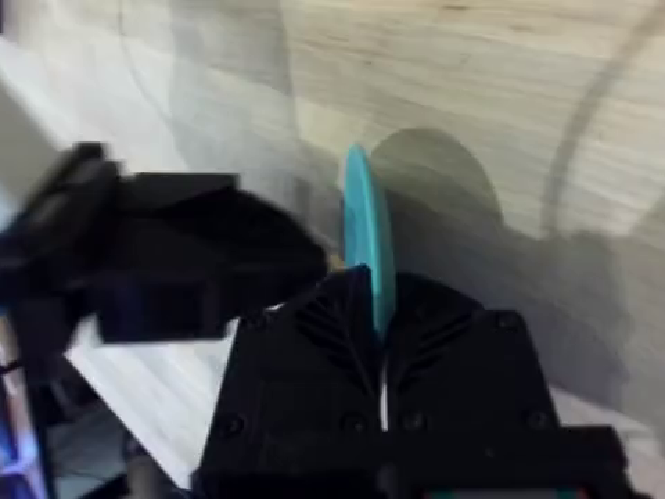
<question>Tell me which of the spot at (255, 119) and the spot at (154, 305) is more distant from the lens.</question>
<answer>The spot at (255, 119)</answer>
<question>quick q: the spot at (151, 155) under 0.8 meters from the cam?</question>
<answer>Yep</answer>
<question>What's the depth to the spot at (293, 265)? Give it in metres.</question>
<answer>0.228 meters</answer>
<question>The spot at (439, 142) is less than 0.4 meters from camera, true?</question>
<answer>Yep</answer>
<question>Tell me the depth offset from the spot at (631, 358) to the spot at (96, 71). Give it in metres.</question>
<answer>0.249 meters</answer>
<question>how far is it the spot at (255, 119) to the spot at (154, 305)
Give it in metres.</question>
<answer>0.143 meters</answer>
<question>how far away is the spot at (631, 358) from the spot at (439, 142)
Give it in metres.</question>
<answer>0.117 meters</answer>
